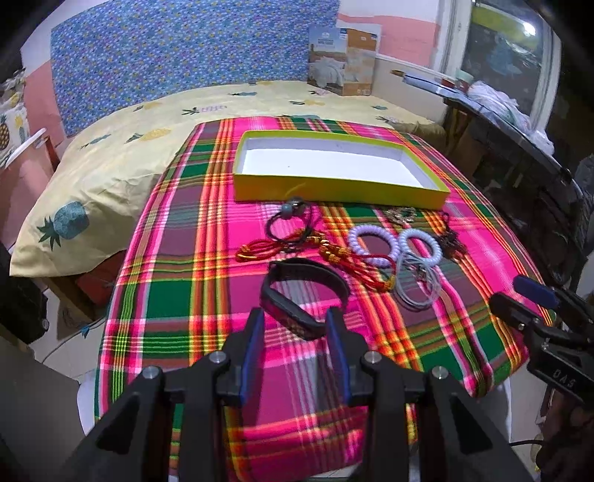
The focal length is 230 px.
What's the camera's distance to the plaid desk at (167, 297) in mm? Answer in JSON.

{"result_mm": 155}

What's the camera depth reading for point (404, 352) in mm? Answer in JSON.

{"result_mm": 141}

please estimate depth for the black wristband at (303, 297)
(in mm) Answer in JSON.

{"result_mm": 170}

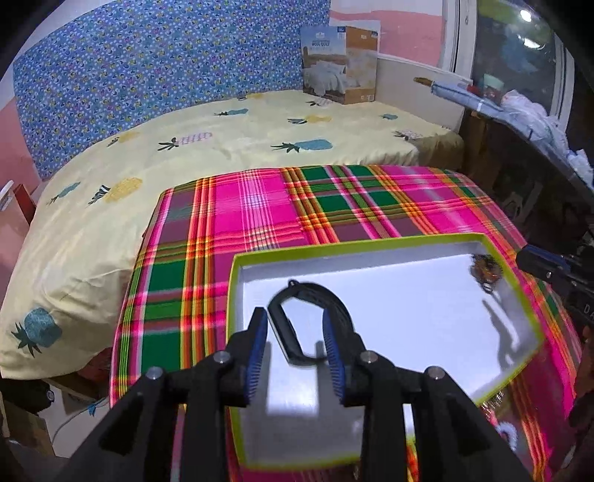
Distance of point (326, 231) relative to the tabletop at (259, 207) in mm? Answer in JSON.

{"result_mm": 85}

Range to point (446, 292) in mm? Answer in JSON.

{"result_mm": 185}

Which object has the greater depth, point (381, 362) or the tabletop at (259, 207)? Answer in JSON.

{"result": "tabletop at (259, 207)"}

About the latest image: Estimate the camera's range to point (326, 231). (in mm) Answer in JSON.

{"result_mm": 240}

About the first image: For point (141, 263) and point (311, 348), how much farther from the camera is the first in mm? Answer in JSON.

{"result_mm": 29}

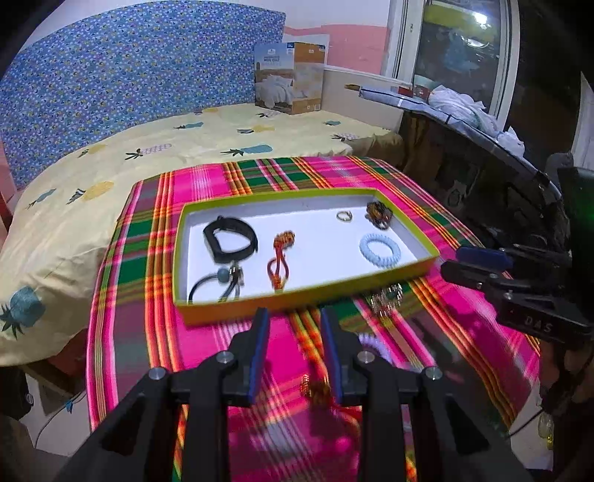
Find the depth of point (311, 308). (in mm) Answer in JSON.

{"result_mm": 205}

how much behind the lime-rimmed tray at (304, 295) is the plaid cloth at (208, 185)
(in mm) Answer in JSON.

{"result_mm": 163}

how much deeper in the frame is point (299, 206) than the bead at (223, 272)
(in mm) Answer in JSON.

{"result_mm": 99}

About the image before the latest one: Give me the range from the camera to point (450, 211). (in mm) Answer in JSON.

{"result_mm": 280}

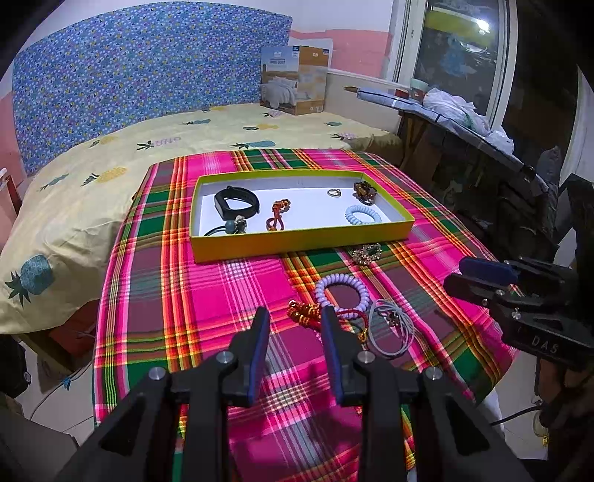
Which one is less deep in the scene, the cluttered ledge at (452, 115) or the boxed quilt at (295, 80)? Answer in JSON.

{"result": "cluttered ledge"}

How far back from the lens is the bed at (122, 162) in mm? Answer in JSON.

{"result_mm": 583}

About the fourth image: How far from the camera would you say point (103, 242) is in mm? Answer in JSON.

{"result_mm": 372}

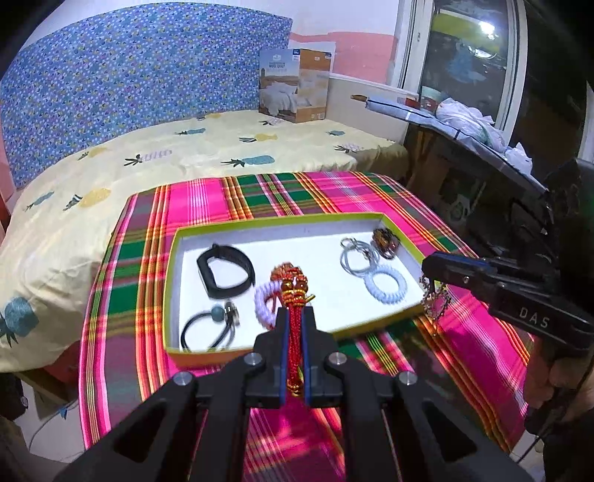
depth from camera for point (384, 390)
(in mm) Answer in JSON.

{"result_mm": 64}

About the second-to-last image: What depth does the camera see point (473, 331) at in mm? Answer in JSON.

{"result_mm": 189}

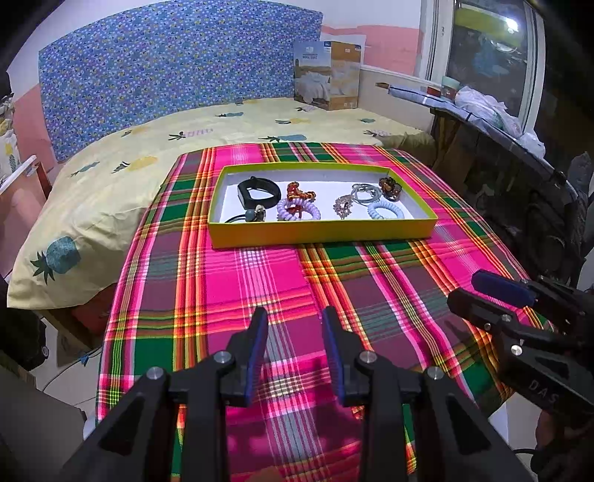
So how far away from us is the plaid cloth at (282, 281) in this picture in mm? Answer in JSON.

{"result_mm": 213}

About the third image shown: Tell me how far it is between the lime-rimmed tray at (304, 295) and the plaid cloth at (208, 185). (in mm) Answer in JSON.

{"result_mm": 267}

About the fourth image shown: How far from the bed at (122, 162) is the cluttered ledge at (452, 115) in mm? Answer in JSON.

{"result_mm": 1172}

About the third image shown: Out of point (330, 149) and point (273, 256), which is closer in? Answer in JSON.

{"result": "point (273, 256)"}

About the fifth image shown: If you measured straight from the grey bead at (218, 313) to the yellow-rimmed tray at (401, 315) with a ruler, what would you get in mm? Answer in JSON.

{"result_mm": 169}

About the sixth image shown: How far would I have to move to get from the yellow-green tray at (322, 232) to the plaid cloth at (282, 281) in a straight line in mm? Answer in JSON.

{"result_mm": 68}

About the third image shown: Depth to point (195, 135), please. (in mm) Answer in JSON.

{"result_mm": 818}

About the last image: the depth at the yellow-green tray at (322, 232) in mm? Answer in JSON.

{"result_mm": 236}

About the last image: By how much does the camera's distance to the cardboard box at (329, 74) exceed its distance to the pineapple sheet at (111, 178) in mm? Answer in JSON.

{"result_mm": 584}

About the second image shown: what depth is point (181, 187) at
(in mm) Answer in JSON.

{"result_mm": 297}

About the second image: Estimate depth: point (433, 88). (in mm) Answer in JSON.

{"result_mm": 414}

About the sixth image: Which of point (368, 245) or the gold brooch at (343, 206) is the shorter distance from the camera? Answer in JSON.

{"result": "point (368, 245)"}

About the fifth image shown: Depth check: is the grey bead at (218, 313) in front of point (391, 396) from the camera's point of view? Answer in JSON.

{"result": false}

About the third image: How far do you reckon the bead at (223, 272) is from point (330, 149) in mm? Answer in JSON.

{"result_mm": 708}

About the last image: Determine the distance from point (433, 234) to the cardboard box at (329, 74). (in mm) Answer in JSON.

{"result_mm": 1371}

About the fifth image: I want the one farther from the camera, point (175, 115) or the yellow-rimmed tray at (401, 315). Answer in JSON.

{"result": "point (175, 115)"}

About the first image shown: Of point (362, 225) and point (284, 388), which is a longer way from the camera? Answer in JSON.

{"result": "point (362, 225)"}

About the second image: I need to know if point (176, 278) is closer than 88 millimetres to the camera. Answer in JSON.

{"result": false}

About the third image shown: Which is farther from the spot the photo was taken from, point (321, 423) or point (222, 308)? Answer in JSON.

{"result": "point (222, 308)"}

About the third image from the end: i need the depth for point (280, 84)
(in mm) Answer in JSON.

{"result_mm": 1231}

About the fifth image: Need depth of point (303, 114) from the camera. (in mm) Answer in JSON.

{"result_mm": 1257}

